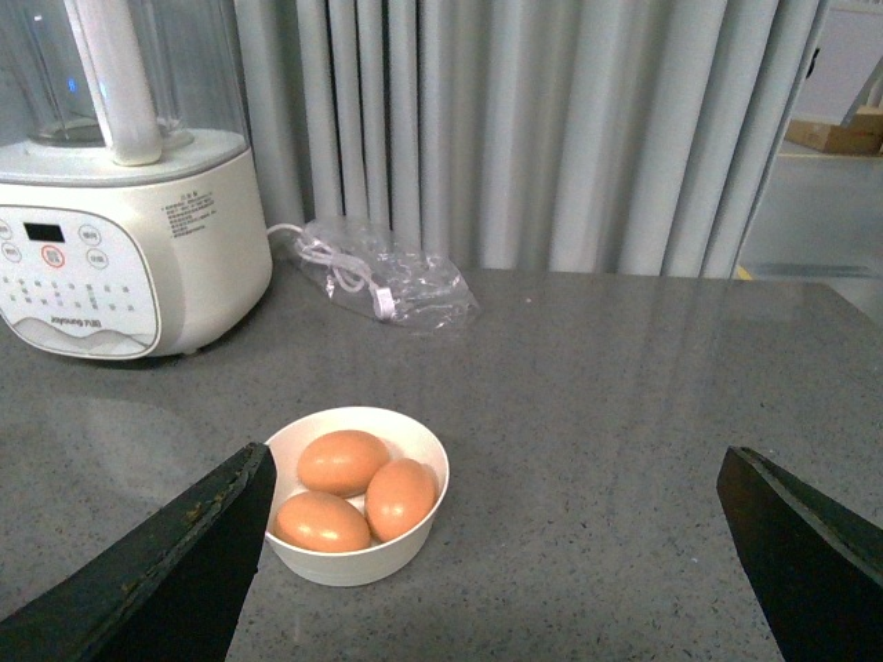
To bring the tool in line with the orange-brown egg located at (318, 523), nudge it left.
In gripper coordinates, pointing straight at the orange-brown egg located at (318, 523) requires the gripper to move down.
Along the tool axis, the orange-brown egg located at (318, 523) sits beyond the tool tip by 13.1 centimeters.
